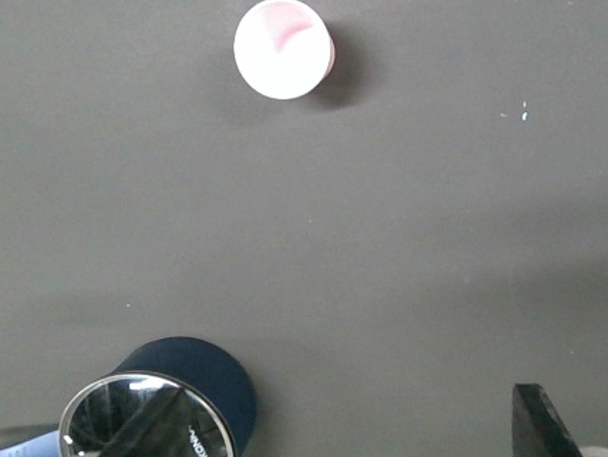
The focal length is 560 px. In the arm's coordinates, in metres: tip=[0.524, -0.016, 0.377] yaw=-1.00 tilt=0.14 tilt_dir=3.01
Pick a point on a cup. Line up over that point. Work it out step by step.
Cup: at (283, 45)
Where the gripper would land: (413, 198)
Offset right in the picture ≈ -0.113 m
Offset up in the picture ≈ 0.143 m
Picture right, in the arm's axes = (cos(yaw), sin(yaw)) = (cos(-1.00), sin(-1.00)) = (0.540, -0.841)
Picture up, in the arm's axes = (-sin(yaw), cos(yaw)) = (0.841, 0.540)
Move = offset right × picture right + offset up × picture up = -0.113 × (0.540, -0.841) + 0.143 × (0.841, 0.540) = (0.059, 0.172) m
Target = tip + move = (0.524, -0.016) + (0.059, 0.172) = (0.583, 0.156) m
Distance to move = √(0.059² + 0.172²) = 0.182 m
Already lined up (within 0.02 m)? 0.182 ≥ 0.02, so no
